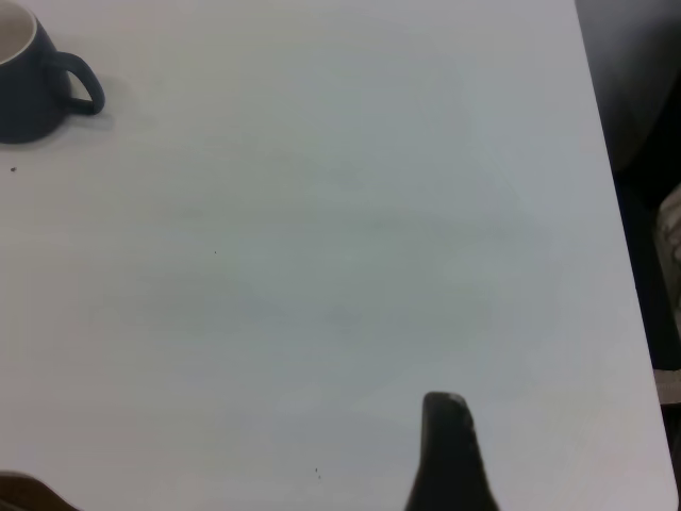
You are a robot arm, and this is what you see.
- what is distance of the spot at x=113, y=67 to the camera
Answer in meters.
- Around 0.606 meters.
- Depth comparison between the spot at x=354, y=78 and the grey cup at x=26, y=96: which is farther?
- The spot at x=354, y=78, by depth.
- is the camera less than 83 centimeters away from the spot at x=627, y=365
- Yes
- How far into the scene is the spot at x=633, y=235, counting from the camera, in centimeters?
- The depth is 79.6 centimeters.
